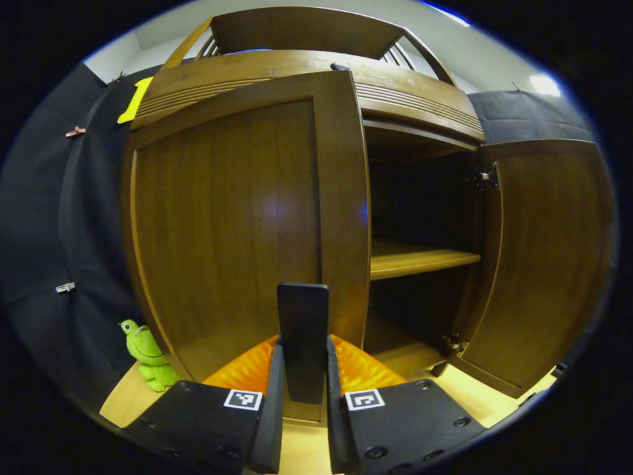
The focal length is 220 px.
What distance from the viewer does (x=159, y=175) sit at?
163mm

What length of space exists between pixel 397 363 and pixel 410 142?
49.8cm

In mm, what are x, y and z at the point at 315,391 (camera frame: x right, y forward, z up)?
(2, 119, -132)

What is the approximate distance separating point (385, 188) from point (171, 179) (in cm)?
54.5

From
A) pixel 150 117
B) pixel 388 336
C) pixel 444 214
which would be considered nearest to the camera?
pixel 150 117

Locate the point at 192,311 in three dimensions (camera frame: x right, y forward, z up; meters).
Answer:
(-0.131, 0.183, -0.089)

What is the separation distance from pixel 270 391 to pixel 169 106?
327 mm

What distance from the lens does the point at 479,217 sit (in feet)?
0.945

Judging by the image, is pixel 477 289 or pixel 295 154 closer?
pixel 295 154

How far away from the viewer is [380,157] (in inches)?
19.65

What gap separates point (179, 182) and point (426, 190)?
0.477 meters

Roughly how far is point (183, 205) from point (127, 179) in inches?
4.35

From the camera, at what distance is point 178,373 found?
0.219 metres

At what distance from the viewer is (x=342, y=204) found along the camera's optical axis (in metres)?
0.138

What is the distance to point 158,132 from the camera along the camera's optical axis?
0.152 m

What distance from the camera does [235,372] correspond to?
8.0 centimetres

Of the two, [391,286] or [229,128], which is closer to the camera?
[229,128]

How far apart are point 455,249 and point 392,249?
12.8cm

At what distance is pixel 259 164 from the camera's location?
144 millimetres

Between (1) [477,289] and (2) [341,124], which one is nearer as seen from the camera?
(2) [341,124]

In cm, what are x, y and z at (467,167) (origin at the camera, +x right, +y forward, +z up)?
(28.1, 29.7, 14.8)

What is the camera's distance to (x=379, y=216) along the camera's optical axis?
0.587 meters

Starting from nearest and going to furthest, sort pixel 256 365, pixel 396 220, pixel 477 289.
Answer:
1. pixel 256 365
2. pixel 477 289
3. pixel 396 220
